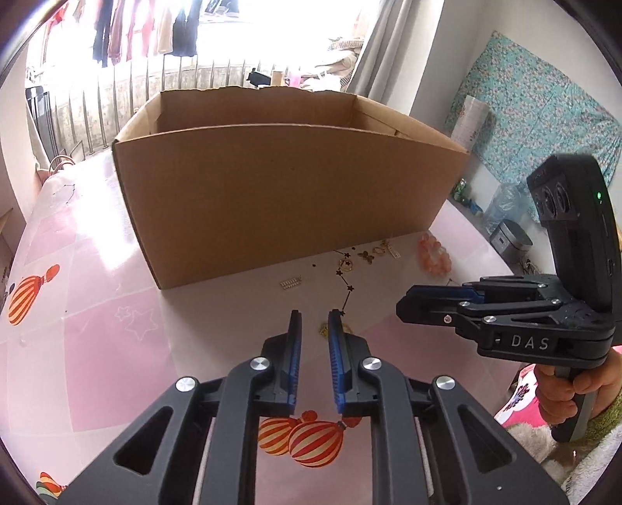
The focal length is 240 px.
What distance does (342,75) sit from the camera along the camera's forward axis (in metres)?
1.253

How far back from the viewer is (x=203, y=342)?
0.432 feet

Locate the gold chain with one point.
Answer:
(325,330)

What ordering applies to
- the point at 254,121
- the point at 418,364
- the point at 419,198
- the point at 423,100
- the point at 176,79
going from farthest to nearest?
1. the point at 176,79
2. the point at 423,100
3. the point at 254,121
4. the point at 419,198
5. the point at 418,364

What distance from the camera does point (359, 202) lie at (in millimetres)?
173

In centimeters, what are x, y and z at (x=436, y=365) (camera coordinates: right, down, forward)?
(9.2, 7.6, 14.6)

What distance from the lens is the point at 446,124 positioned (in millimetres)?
1362

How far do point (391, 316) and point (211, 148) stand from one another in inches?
6.34

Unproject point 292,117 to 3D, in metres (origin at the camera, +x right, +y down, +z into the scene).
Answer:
(-0.026, -0.202, 0.291)

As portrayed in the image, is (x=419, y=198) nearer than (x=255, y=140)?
No

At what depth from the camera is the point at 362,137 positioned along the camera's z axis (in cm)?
12.6

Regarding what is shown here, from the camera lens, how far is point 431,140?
0.226 metres

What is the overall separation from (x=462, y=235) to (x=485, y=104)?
1.540 meters

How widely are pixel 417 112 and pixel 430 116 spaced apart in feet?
0.535

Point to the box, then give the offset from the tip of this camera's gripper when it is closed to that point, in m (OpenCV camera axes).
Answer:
[288, 194], offset (-0.014, -0.074, 0.008)

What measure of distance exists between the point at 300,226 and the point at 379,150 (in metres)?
0.075

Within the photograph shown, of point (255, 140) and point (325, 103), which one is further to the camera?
point (325, 103)

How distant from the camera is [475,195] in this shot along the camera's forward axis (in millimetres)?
1425

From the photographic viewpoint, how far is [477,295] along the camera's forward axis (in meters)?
0.135
